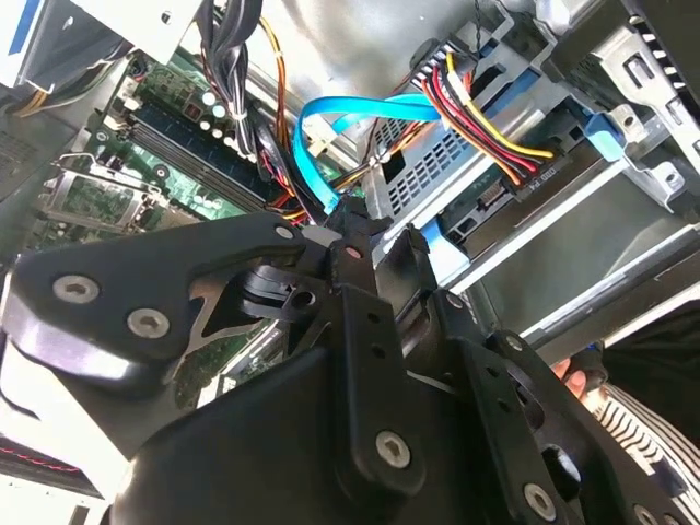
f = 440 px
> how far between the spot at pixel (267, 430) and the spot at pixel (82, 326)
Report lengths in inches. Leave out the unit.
1.2
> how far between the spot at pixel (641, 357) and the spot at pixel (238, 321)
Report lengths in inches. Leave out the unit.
33.4
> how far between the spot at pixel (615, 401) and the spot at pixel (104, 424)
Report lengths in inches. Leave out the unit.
33.4
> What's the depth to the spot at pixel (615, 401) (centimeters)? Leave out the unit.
72.4
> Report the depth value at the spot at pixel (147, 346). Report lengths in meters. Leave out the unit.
0.065
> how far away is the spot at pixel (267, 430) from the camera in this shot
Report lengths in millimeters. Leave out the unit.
64
